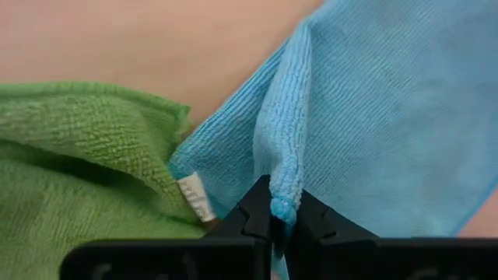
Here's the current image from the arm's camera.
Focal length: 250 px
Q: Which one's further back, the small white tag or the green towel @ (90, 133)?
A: the small white tag
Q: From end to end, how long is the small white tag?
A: 2.3 cm
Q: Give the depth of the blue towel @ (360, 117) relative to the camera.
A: 13.4 cm
